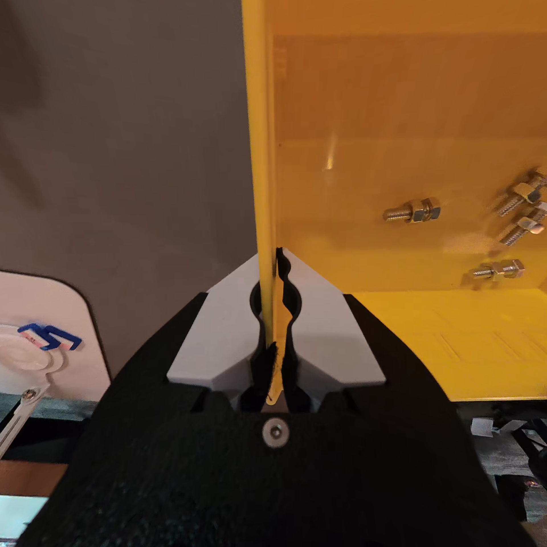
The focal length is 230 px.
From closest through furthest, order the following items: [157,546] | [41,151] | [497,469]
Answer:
1. [157,546]
2. [41,151]
3. [497,469]

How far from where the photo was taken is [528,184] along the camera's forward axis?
168 mm

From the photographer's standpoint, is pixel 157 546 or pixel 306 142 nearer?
pixel 157 546

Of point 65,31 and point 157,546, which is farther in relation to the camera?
point 65,31

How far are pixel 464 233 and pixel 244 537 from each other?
241 millimetres

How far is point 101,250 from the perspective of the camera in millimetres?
207

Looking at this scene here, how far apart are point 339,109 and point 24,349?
395mm

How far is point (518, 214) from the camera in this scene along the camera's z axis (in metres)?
0.184

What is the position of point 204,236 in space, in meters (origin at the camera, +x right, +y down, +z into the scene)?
(-0.060, -0.032, 0.201)

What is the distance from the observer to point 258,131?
0.072m

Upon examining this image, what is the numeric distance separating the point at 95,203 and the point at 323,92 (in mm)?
187

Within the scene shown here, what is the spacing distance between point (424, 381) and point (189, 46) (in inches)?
7.83

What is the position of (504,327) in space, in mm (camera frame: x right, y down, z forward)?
(195, 45, 194)

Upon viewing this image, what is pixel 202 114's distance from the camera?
0.498 ft

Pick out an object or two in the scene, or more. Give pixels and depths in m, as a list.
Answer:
- smooth-walled bin [414, 124]: 0.152 m

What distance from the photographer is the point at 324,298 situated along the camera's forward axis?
94 mm

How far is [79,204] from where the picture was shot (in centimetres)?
18.4

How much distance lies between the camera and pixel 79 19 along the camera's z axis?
12.7 cm
